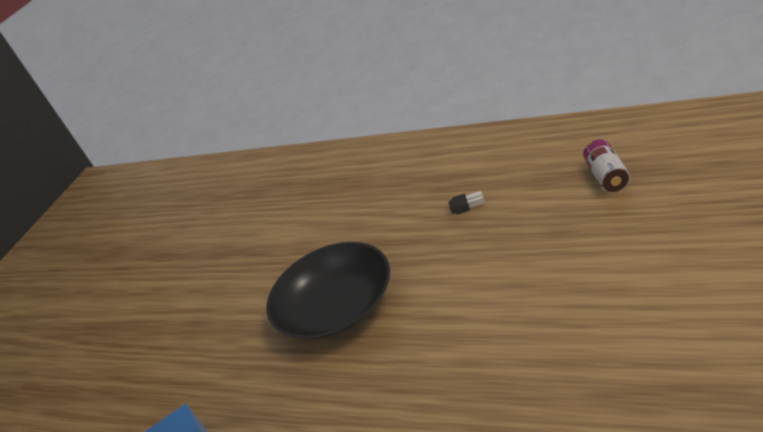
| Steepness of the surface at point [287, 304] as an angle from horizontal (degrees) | 39 |
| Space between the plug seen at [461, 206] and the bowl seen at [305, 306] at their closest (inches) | 3.3 |
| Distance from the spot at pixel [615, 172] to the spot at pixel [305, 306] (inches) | 11.7 |
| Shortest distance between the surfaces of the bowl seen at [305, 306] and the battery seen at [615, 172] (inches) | 7.7 |
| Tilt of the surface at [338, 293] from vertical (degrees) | 90 |
